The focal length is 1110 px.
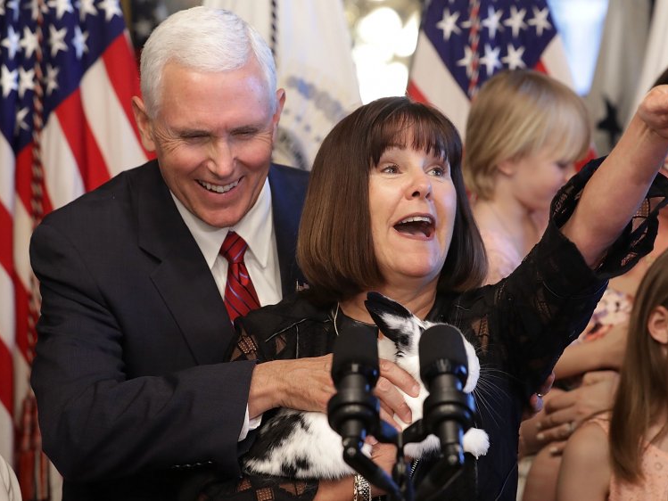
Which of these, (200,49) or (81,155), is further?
(81,155)

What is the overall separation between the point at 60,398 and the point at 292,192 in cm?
103

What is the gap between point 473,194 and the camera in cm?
393

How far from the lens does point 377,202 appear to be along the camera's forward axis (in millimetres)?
2260

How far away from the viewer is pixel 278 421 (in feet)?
7.17

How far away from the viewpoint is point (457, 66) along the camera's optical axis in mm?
4424

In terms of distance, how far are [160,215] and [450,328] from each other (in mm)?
1379

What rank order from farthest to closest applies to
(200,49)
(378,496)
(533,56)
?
(533,56) > (200,49) > (378,496)

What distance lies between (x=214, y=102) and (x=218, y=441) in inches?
36.5

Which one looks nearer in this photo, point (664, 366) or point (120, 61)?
point (664, 366)

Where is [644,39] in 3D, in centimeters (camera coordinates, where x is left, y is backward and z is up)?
(-138, -488, 94)

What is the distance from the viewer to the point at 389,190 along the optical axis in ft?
7.37

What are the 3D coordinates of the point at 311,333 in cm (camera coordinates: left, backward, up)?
(5, -236, -18)

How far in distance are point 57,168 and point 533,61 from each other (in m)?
1.91

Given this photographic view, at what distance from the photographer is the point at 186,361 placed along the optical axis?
271 centimetres

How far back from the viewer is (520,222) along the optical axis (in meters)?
3.81

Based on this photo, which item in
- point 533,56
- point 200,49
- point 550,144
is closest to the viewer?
point 200,49

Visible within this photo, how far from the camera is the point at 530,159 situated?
3754mm

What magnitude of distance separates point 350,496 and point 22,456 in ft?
7.07

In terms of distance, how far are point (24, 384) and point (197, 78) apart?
1784 millimetres

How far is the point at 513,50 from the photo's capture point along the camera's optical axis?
14.6 feet

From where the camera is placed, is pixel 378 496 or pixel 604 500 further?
pixel 604 500

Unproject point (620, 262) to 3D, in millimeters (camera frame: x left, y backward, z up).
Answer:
(-520, -2002, -22)
